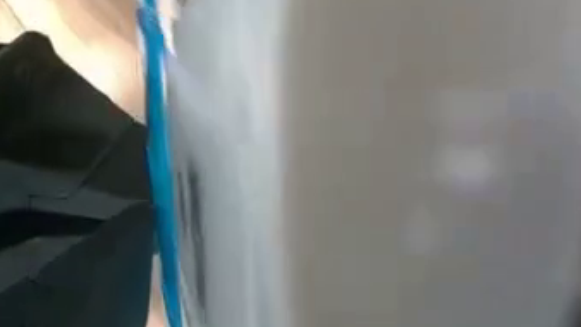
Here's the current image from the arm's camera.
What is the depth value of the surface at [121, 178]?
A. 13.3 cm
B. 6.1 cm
A
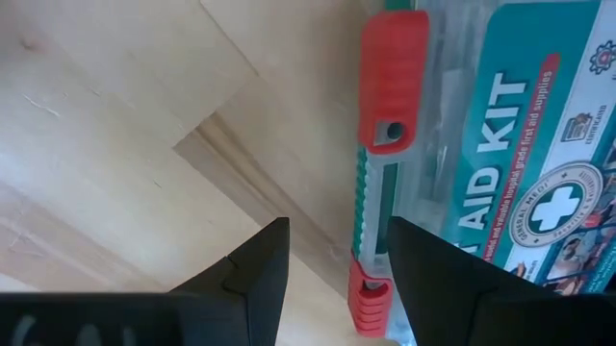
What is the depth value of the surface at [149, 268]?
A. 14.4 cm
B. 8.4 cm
A
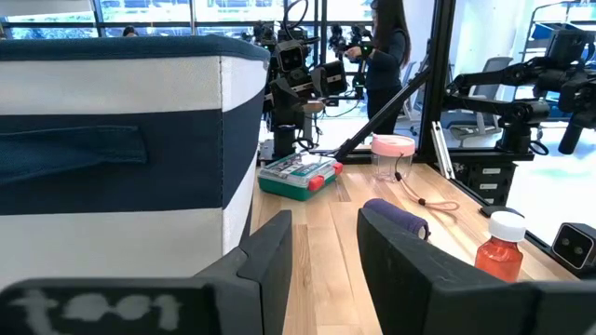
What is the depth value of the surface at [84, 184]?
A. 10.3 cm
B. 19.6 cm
B
